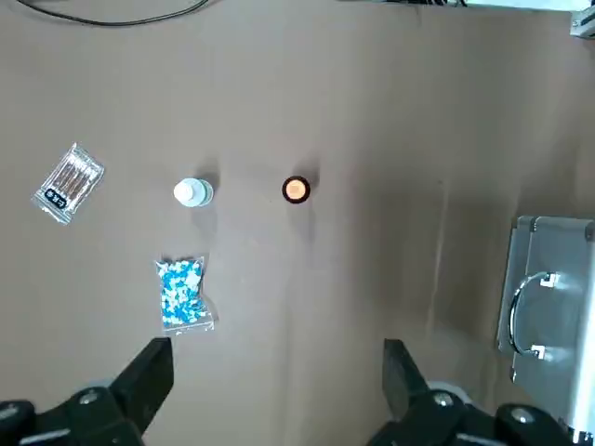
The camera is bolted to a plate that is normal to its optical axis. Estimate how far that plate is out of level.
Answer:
4 deg
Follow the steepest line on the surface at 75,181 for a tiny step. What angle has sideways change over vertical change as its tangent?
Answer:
90 deg
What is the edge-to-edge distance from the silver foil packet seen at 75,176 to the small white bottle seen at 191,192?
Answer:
17.9 cm
